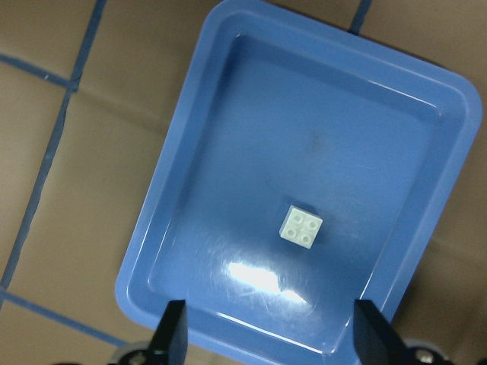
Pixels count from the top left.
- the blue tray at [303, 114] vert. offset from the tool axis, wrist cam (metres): 0.106 up
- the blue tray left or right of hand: right
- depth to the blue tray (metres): 0.368
